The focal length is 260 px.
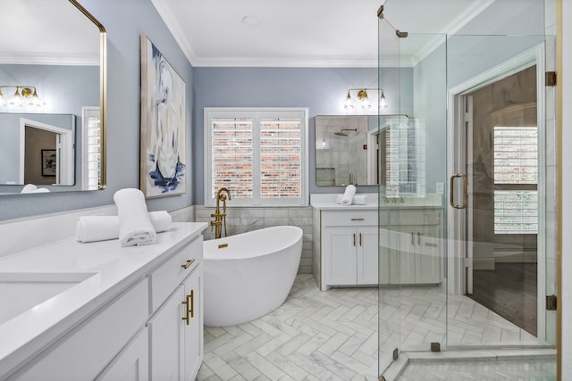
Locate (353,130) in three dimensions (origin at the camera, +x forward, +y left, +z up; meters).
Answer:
(3.13, -0.81, 0.72)

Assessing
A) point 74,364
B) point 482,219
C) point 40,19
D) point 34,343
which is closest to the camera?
point 34,343

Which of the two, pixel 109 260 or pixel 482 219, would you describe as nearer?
pixel 109 260

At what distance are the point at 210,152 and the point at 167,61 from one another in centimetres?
110

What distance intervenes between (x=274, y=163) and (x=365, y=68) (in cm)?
158

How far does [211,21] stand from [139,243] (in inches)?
85.2

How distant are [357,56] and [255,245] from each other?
2475mm

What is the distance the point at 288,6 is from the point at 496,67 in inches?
63.9

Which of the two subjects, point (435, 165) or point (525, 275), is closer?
point (525, 275)

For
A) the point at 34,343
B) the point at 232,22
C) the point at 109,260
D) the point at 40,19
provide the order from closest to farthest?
the point at 34,343 → the point at 109,260 → the point at 40,19 → the point at 232,22

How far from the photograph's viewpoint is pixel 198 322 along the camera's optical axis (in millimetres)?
1426

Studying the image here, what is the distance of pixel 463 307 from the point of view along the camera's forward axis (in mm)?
1453

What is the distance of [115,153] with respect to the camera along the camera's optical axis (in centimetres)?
153

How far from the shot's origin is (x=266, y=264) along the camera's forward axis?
83.0 inches

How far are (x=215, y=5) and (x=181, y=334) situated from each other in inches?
93.5

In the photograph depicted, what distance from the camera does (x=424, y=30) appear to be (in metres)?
1.53

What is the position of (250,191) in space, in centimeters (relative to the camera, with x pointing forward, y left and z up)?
(310, 42, -1)

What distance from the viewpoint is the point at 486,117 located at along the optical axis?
1.36m

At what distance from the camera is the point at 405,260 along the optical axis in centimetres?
155

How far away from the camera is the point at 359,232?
8.83 feet

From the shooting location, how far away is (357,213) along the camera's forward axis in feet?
8.86

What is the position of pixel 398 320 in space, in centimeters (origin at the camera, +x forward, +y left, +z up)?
(155, -66, -77)

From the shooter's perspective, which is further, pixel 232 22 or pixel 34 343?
pixel 232 22
